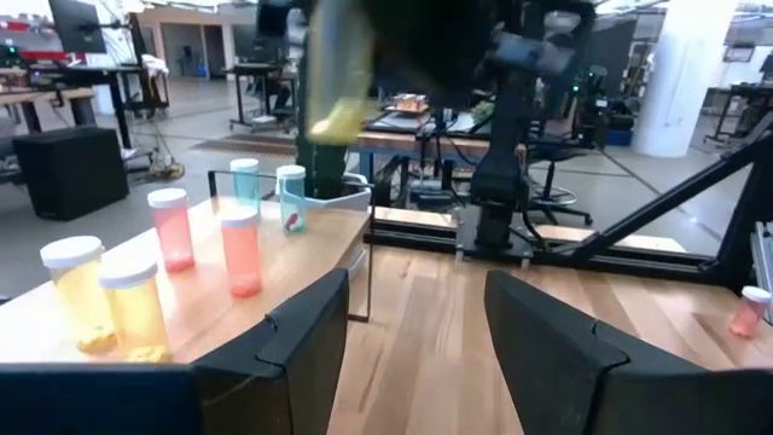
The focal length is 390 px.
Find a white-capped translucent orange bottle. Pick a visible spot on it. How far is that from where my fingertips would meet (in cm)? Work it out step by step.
Where the fingertips would meet: pixel (425, 289), depth ≈ 11.0 cm
White-capped translucent orange bottle: pixel (70, 255), depth ≈ 20.3 cm
Ahead = object depth - fingertip depth = 20.3 - 11.0 = 9.3 cm
Right of the fingertips ≈ -17.7 cm
Down from the fingertips ≈ -0.1 cm
Distance = √(ahead² + right² + down²) = √(9.3² + (-17.7)² + (-0.1)²) = 20.0 cm
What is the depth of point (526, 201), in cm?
63.7
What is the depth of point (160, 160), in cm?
371.2
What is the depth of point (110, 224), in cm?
264.8
